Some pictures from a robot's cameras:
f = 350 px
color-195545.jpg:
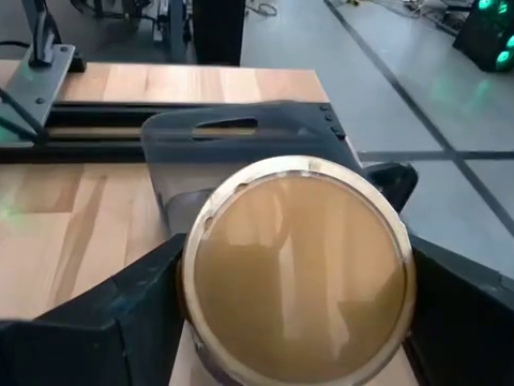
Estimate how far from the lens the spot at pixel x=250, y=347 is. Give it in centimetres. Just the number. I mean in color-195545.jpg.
8

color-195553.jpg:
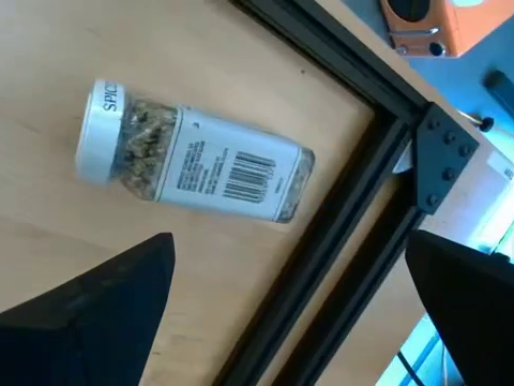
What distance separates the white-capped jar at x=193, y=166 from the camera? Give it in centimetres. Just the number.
15

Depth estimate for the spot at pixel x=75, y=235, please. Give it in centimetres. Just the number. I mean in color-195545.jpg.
28

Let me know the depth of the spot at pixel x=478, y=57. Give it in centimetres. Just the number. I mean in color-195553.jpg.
138

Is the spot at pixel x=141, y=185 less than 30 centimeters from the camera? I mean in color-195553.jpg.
yes

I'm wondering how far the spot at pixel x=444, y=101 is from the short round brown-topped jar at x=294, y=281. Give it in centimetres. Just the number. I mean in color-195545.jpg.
269

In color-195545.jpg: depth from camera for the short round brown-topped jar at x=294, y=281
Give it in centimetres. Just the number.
8

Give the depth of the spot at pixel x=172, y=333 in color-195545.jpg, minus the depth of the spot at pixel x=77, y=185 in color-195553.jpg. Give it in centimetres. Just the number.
-10

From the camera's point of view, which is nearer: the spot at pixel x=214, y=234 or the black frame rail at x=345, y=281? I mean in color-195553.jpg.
spot at pixel x=214, y=234

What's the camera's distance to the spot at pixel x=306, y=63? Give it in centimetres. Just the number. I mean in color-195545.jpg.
251

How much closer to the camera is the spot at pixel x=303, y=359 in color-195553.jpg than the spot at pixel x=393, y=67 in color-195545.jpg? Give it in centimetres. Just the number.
236

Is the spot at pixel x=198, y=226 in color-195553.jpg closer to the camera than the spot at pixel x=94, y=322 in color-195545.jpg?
no

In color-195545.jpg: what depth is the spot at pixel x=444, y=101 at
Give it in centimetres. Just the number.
236

